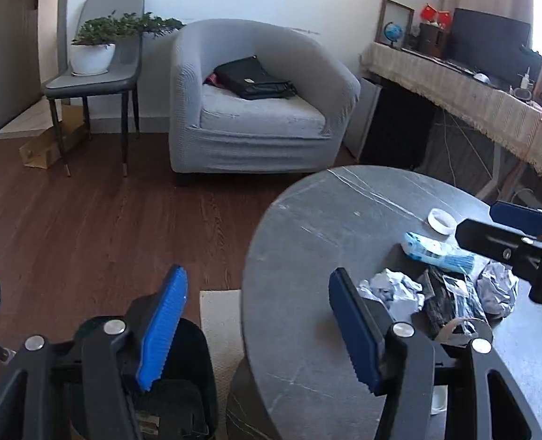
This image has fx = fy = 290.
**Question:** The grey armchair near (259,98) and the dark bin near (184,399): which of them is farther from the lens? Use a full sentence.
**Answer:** Depth comparison of the grey armchair near (259,98) and the dark bin near (184,399): the farther is the grey armchair.

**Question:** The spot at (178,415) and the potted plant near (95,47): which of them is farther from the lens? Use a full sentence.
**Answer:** Depth comparison of the spot at (178,415) and the potted plant near (95,47): the farther is the potted plant near (95,47).

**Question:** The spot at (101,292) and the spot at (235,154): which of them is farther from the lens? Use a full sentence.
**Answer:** Depth comparison of the spot at (101,292) and the spot at (235,154): the farther is the spot at (235,154).

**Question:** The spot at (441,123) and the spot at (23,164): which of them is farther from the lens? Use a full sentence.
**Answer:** Depth comparison of the spot at (441,123) and the spot at (23,164): the farther is the spot at (441,123).

